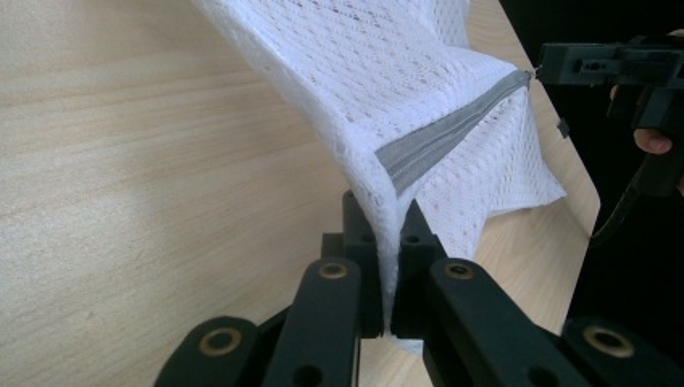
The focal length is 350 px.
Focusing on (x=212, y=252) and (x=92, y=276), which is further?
(x=212, y=252)

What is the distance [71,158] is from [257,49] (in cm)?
6.1

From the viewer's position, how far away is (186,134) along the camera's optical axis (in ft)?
0.396

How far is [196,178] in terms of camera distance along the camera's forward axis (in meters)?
0.118

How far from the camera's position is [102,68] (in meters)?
0.110

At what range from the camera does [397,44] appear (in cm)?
18.3

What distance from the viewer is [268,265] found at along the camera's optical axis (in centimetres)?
12.5

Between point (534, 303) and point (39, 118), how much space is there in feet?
0.977

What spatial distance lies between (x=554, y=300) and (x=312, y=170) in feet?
0.813

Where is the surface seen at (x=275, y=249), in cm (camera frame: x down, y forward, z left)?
(2.1, 12.9, 2.4)

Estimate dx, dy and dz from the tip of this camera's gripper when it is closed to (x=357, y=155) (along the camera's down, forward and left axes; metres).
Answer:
(-0.017, -0.019, 0.006)

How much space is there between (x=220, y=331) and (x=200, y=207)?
0.067 metres

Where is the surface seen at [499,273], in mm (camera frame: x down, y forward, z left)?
(55, 236, -108)

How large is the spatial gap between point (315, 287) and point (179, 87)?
9.7cm

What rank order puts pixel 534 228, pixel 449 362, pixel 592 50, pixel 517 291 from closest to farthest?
pixel 449 362, pixel 592 50, pixel 517 291, pixel 534 228

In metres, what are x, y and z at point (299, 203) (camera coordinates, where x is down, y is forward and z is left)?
(0.005, 0.143, 0.017)

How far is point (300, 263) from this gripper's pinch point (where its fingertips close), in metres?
0.039

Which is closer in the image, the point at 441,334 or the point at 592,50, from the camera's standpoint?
the point at 441,334

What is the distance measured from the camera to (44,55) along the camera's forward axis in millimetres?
100

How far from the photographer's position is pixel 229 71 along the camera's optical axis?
142mm

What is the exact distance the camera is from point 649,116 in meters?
0.225

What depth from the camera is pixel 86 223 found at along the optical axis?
0.307 ft

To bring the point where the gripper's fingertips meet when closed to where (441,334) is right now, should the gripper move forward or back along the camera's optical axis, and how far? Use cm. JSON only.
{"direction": "back", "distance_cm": 4.5}

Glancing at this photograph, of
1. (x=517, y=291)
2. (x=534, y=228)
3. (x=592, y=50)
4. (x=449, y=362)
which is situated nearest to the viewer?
(x=449, y=362)

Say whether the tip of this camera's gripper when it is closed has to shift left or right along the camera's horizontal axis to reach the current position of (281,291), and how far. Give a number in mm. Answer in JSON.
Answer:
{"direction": "left", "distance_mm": 32}

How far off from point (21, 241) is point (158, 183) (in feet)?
0.117

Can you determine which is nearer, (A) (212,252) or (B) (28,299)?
(B) (28,299)
